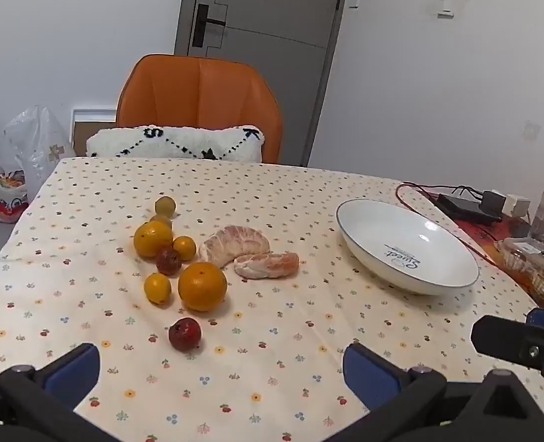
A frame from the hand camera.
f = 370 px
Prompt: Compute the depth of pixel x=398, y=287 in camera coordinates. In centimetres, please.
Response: 41.9

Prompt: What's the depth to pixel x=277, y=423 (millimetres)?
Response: 227

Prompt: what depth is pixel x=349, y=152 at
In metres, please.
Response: 1.904

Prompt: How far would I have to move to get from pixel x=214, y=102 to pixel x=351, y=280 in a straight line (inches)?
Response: 31.8

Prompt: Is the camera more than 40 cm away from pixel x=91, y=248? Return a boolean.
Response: False

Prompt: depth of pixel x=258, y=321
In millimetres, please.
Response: 317

